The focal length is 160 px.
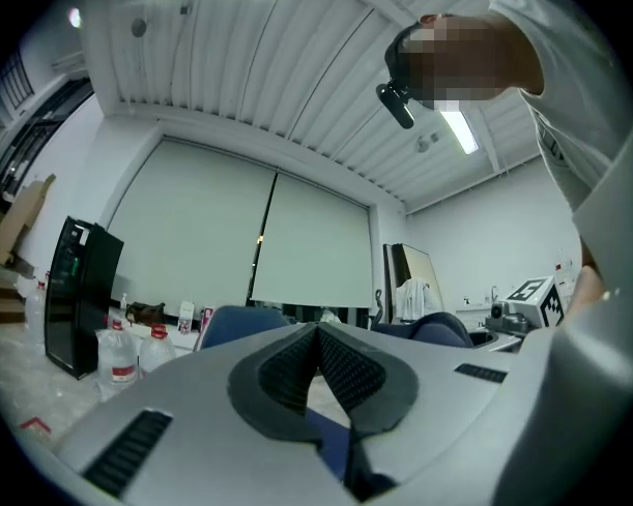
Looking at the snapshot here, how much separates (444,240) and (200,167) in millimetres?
4051

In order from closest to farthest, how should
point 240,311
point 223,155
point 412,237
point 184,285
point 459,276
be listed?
point 240,311
point 184,285
point 223,155
point 459,276
point 412,237

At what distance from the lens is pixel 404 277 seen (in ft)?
6.949

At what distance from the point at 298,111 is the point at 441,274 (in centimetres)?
338.6

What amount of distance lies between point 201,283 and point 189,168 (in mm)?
1451

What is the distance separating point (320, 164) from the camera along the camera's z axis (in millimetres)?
2156

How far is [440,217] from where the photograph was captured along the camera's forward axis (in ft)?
8.287

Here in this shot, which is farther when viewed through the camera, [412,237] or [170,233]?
[412,237]

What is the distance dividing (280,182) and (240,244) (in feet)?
3.450

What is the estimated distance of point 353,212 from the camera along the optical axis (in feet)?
8.664

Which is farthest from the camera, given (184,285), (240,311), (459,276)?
(459,276)

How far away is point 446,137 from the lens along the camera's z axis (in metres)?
1.465

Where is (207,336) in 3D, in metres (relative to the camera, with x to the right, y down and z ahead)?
(-0.348, 0.273, 0.410)

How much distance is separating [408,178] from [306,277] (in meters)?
2.458

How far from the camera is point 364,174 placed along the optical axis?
8.105 ft

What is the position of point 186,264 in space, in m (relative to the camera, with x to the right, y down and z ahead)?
(-1.342, 0.127, 1.350)

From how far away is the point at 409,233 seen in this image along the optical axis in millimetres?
3063

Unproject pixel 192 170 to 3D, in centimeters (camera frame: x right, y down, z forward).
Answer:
(-156.8, -103.6, 151.2)

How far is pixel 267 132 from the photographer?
1793mm

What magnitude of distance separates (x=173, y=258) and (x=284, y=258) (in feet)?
4.050

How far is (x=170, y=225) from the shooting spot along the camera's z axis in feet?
4.314

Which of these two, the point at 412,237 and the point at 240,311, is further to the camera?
the point at 412,237

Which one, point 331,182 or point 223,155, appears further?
point 331,182
